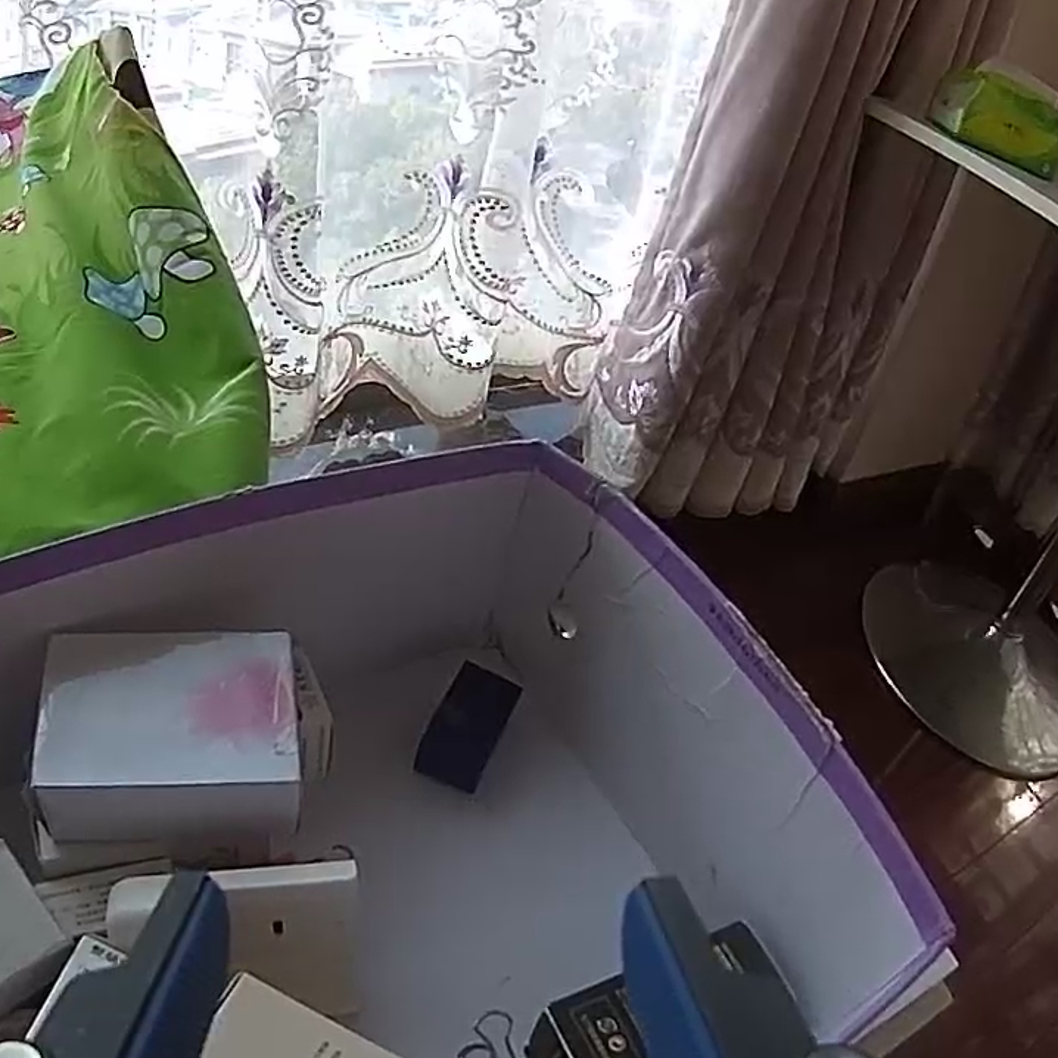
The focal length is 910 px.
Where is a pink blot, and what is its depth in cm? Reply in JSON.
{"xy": [243, 699], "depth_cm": 29.9}
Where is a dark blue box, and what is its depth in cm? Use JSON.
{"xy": [469, 721], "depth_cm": 37.1}
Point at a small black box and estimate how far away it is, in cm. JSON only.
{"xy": [593, 1048], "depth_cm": 26.8}
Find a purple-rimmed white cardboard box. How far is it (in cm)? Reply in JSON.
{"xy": [768, 681], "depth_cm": 28.5}
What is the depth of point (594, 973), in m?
0.325
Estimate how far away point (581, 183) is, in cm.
98.0
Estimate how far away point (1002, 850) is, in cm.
106.1
